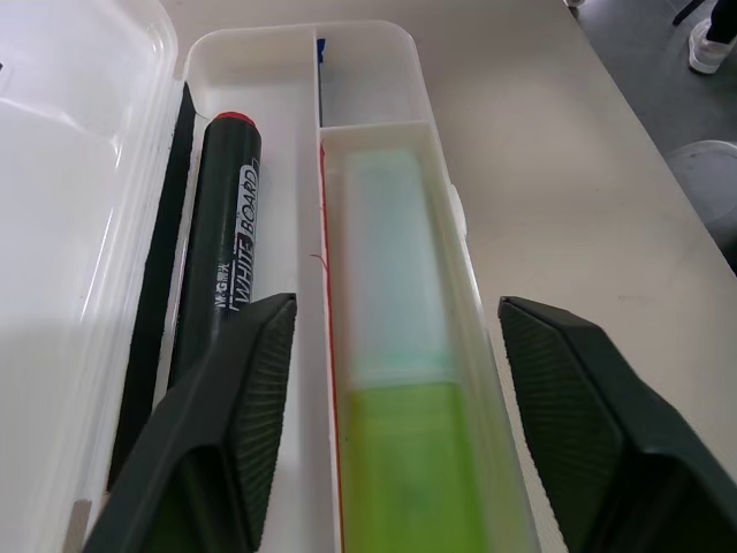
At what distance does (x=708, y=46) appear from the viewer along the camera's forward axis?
1.13m

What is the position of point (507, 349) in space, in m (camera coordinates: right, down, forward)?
(0.032, 0.016, 0.103)

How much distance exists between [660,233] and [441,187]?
7.9 cm

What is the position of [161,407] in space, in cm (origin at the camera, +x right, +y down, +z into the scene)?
(-2.9, 1.8, 6.3)

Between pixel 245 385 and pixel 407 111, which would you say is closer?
pixel 245 385

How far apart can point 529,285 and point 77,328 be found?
128mm

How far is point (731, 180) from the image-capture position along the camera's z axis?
30.6cm

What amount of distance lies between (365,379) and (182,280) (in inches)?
2.46

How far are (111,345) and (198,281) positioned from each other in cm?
2.7

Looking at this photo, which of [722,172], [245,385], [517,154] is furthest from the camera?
[722,172]

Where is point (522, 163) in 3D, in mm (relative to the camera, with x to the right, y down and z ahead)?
(58, -44, 172)

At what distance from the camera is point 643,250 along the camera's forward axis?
15.3cm

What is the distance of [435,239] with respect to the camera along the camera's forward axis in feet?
0.47

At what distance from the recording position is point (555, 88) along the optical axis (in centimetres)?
19.6

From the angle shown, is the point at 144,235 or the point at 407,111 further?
the point at 407,111

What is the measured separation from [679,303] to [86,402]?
17.1cm

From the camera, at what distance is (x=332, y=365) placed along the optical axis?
0.12 meters

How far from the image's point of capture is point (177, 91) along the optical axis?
167mm

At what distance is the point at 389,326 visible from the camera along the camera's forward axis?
0.412 ft

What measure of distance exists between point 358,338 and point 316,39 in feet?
0.43

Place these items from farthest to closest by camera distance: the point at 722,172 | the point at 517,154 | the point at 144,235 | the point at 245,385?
the point at 722,172
the point at 517,154
the point at 144,235
the point at 245,385

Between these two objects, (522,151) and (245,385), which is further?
(522,151)

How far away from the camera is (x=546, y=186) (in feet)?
0.55
